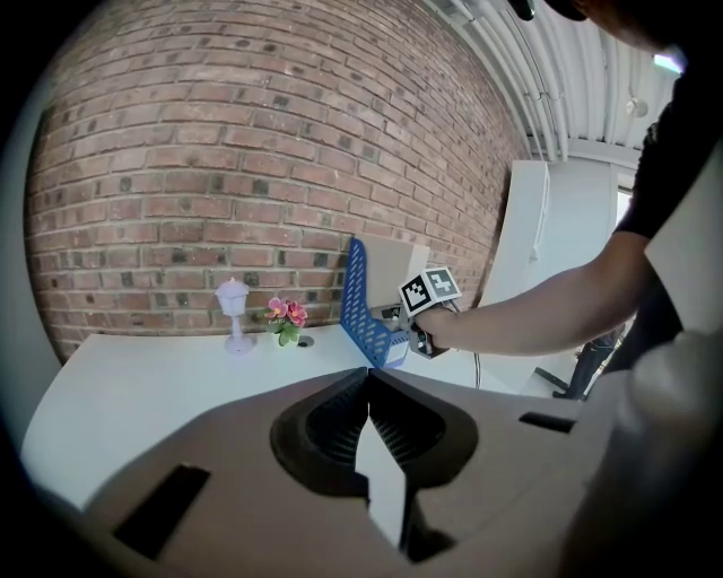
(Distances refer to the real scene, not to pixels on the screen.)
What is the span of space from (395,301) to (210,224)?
18.86 inches

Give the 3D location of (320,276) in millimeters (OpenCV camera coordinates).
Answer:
(-132, -32, 513)

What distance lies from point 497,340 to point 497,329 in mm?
18

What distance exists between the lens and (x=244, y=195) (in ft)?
1.085

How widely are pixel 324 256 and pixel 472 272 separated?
3.452ft

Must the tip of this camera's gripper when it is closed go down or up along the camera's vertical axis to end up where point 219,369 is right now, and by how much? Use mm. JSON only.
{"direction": "down", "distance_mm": 140}

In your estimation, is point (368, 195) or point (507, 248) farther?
point (507, 248)

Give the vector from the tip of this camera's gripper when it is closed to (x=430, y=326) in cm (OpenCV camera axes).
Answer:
(11.3, 1.9, 17.9)

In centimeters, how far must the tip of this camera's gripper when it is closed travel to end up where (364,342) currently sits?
37.6

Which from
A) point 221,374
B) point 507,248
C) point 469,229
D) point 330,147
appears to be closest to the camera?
point 221,374

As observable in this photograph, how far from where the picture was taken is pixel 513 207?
0.922 meters

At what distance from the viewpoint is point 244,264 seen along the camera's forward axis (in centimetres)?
38.8

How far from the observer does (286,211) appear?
397 mm

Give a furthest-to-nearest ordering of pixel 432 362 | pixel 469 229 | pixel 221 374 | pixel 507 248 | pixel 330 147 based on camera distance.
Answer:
1. pixel 507 248
2. pixel 469 229
3. pixel 432 362
4. pixel 330 147
5. pixel 221 374

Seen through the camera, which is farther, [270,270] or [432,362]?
[432,362]

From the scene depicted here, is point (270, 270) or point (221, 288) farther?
point (270, 270)

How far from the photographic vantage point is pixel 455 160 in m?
0.633

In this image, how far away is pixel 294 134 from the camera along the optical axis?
32.7 centimetres

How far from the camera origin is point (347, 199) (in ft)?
1.537

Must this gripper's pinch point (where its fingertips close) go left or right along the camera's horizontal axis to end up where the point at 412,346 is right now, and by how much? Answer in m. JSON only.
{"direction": "right", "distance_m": 0.094}

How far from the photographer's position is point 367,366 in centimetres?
43.1

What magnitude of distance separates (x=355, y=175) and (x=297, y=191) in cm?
17.7

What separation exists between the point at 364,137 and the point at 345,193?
0.191 m

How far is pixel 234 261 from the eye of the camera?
1.217 feet

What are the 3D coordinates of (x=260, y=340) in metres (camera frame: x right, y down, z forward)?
(-0.293, 0.154, 0.432)

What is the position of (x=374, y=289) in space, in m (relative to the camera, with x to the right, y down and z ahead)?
(0.030, 0.009, 0.452)

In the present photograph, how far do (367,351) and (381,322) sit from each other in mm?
107
